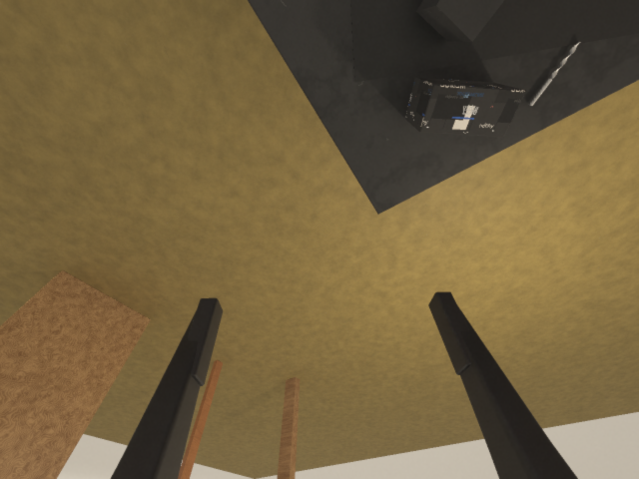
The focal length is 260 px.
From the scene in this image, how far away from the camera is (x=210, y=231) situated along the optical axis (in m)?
1.26

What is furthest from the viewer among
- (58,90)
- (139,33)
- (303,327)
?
(303,327)

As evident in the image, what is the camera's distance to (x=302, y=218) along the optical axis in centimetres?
121.6

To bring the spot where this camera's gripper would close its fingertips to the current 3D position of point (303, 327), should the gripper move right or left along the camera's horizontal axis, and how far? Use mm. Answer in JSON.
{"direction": "left", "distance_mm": 117}

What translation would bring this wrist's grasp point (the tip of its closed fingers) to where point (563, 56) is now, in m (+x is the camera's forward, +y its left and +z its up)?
(0.143, -0.253, 0.224)

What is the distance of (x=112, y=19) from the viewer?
77.6cm

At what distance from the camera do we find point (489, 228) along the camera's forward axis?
126.1 centimetres

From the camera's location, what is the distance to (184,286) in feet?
4.92

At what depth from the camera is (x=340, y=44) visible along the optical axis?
0.26 metres

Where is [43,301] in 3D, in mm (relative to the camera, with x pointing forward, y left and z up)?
(1284, 1372, -310)

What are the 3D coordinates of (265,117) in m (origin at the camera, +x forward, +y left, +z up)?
(0.946, 0.199, 0.448)

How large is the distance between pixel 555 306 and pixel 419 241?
3.706ft

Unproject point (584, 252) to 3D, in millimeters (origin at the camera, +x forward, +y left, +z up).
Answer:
(1367, -1403, -71)

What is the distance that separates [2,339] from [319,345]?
162.3 cm

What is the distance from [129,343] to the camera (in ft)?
4.99

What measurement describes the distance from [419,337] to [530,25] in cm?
190.9

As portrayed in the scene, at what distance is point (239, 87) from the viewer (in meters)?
0.89

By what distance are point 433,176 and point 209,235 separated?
1.16m

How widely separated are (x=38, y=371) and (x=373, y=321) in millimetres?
1727

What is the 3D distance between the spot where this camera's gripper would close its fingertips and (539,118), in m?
0.36

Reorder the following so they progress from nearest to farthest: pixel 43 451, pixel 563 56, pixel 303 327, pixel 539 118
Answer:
pixel 563 56, pixel 539 118, pixel 43 451, pixel 303 327

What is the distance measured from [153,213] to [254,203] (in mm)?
475

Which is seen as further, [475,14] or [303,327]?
[303,327]

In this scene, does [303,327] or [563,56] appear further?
[303,327]

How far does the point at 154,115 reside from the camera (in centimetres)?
93.8

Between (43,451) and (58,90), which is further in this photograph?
(43,451)

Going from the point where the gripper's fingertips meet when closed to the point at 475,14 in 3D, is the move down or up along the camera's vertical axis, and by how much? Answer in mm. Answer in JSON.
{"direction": "up", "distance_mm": 214}
